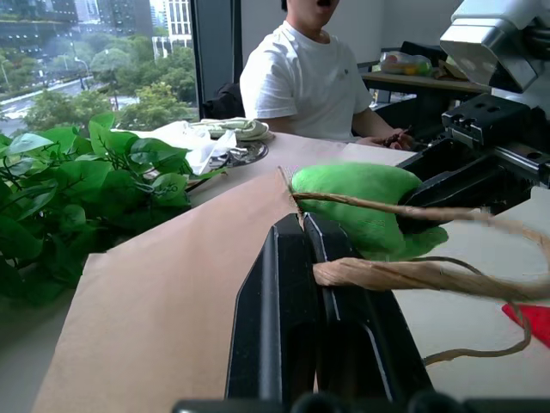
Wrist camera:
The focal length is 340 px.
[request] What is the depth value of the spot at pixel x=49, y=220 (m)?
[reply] It's 0.317 m away.
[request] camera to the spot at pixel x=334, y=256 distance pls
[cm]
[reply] 6.7 cm from the camera.
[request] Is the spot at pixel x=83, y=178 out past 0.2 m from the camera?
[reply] Yes.
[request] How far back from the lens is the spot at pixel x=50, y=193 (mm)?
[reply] 317 mm from the camera.
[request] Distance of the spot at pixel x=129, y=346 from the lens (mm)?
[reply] Somewhere near 127 mm.
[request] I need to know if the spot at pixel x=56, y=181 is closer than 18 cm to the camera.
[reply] No.
